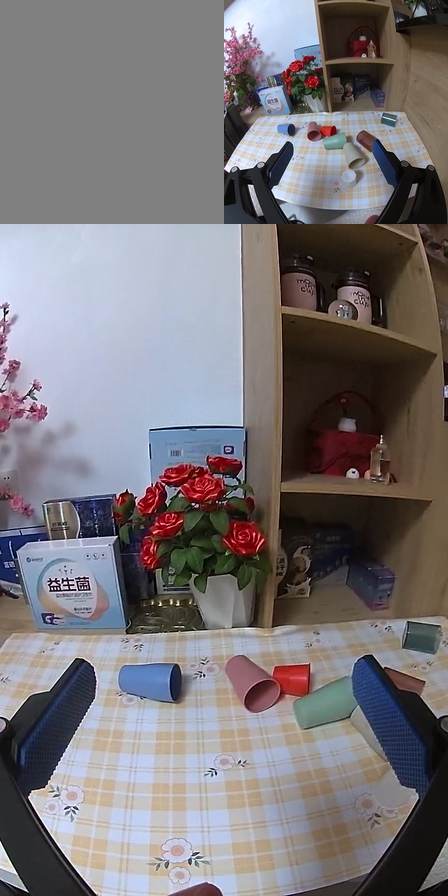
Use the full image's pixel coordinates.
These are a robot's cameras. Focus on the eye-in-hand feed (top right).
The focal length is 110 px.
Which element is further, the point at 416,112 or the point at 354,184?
the point at 416,112

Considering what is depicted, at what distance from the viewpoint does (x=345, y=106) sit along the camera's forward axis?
0.875 metres

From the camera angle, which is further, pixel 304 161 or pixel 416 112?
pixel 416 112

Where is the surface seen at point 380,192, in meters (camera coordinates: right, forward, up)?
(0.170, 0.288, -0.297)

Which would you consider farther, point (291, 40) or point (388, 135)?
point (291, 40)

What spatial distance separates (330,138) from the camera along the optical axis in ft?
1.565

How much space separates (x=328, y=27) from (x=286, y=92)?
0.664 meters

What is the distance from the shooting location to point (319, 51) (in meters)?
0.768

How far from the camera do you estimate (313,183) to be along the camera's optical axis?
346 millimetres

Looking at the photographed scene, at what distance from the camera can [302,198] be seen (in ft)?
0.944

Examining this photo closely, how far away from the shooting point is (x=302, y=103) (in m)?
0.982

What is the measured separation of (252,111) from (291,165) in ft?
3.318

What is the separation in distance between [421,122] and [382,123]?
25.7 centimetres

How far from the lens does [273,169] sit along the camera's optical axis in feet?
0.217

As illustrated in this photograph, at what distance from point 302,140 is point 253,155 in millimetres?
339

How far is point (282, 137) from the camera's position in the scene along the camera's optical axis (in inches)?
22.90

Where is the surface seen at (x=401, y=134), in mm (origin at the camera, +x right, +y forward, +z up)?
(378, 521, -125)
